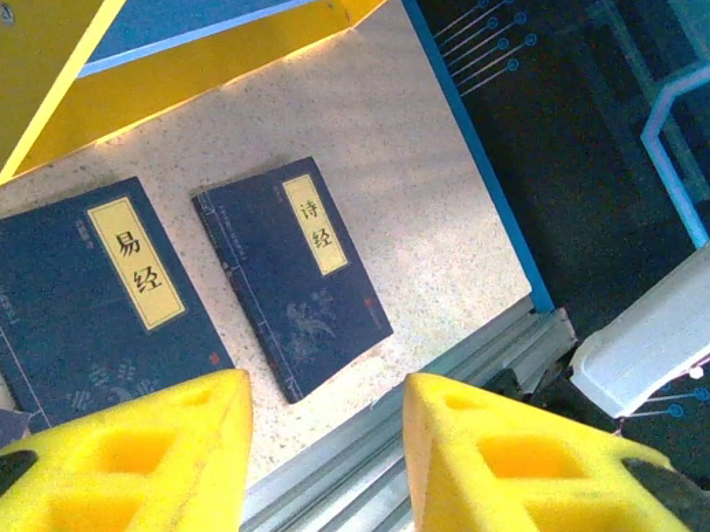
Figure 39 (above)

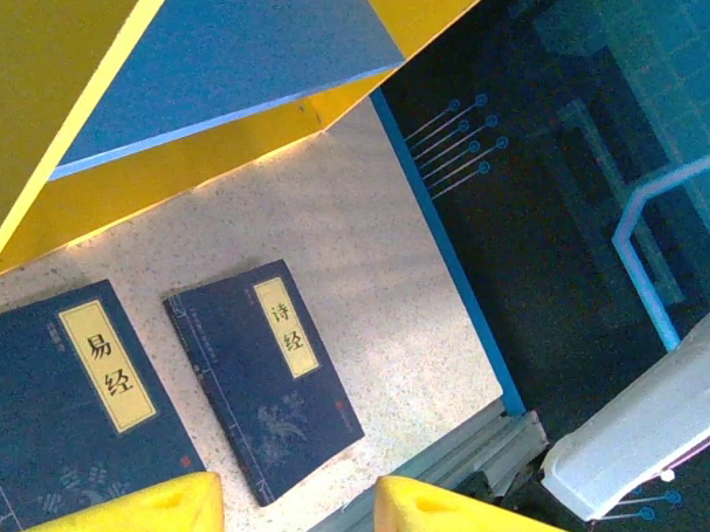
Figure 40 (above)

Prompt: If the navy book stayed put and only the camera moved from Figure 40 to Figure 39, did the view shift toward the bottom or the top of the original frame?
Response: the bottom

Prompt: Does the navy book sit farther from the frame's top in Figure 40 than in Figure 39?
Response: yes

